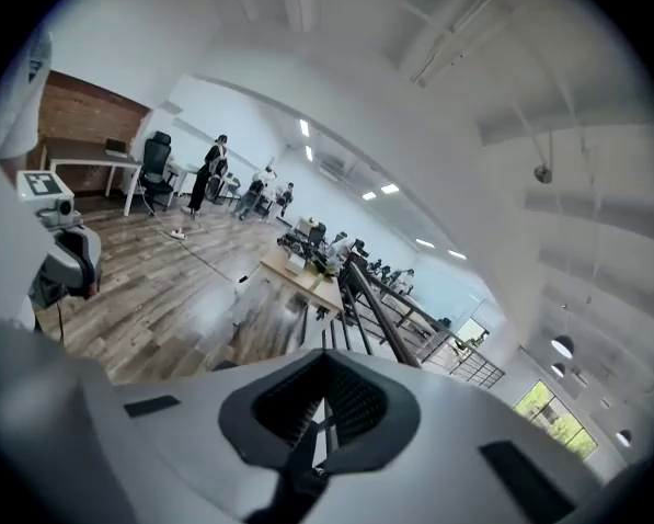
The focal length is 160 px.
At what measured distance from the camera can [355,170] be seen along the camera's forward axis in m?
5.59

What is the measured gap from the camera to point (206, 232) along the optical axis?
2637mm

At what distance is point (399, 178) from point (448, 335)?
10.584ft

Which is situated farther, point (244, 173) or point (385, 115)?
point (244, 173)

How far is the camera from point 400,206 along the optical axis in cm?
555.1

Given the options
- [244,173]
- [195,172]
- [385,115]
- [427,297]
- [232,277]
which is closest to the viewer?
[385,115]

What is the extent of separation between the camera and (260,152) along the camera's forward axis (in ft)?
16.55

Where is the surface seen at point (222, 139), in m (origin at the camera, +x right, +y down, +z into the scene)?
(-2.191, -2.594, 2.728)

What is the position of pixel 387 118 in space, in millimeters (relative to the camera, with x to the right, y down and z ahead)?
(687, -1645, 1512)

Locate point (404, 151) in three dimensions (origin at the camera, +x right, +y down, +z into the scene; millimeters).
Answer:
(920, -1312, 1668)

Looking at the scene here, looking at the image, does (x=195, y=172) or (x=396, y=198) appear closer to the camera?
(x=195, y=172)

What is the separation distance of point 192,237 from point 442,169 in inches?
146.05

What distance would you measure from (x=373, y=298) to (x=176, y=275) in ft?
6.78

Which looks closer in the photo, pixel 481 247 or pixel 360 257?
pixel 481 247

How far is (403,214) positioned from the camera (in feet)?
18.51

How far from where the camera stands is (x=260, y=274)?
4.338 feet

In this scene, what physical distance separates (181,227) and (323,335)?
9.274ft

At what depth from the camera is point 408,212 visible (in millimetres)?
5546

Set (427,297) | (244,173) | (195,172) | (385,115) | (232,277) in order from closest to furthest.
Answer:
1. (385,115)
2. (232,277)
3. (195,172)
4. (244,173)
5. (427,297)

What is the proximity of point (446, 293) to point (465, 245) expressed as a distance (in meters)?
4.12

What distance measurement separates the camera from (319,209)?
6417mm

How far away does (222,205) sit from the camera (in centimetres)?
444.6

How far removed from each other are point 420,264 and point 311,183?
5717mm
